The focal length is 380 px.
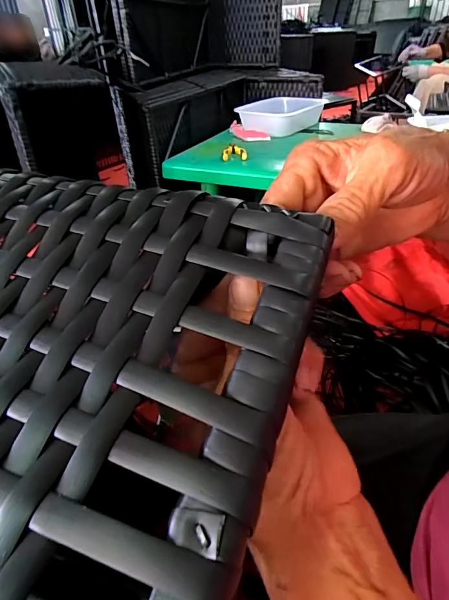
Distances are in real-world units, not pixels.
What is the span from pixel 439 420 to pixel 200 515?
0.369 meters

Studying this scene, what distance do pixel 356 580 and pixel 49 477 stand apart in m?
0.121

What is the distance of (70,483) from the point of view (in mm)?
98

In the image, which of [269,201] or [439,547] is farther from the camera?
[439,547]

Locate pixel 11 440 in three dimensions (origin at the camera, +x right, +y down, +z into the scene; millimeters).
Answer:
(-60, 40, 107)

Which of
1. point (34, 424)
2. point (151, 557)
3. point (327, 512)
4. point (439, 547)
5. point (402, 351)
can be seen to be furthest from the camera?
point (402, 351)

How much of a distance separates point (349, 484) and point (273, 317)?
8.6 cm

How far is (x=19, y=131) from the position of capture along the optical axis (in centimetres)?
76.7

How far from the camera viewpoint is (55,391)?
4.51 inches

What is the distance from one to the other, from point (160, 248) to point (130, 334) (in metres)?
0.038

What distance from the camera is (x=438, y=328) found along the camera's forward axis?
3.355 ft

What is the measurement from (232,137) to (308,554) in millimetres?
1233

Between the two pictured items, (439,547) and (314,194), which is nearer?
(314,194)

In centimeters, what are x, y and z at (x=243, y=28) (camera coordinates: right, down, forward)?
(7.4, -105.2, 146.3)

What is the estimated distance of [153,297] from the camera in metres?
0.133

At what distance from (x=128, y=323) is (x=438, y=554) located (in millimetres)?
310

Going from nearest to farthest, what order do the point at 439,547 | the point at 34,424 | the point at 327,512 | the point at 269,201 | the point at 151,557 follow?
the point at 151,557, the point at 34,424, the point at 327,512, the point at 269,201, the point at 439,547

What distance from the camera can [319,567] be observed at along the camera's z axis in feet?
0.463

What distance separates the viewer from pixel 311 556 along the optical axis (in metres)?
0.141

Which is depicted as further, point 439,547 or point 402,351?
point 402,351

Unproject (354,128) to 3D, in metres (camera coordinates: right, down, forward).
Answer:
(0.420, -0.553, 1.221)

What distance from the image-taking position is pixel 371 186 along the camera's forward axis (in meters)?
0.172

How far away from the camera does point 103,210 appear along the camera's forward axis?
16.1cm
